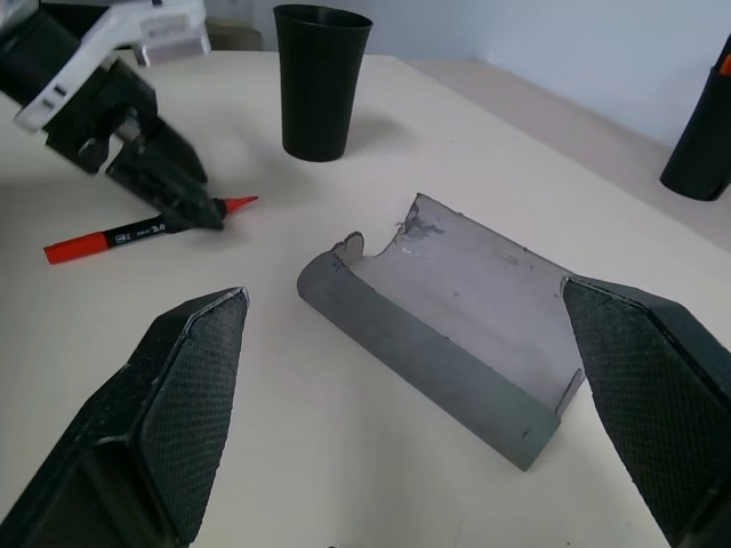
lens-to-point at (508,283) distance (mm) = 290
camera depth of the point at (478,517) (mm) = 182
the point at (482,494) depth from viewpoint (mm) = 190
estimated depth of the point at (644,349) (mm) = 72
